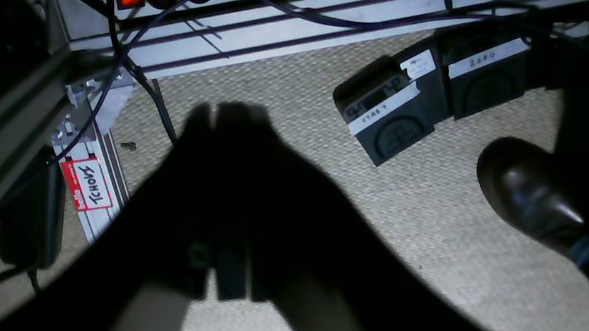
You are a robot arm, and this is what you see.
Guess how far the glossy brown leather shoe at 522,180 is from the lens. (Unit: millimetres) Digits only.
616
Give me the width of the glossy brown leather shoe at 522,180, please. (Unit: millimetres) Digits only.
98
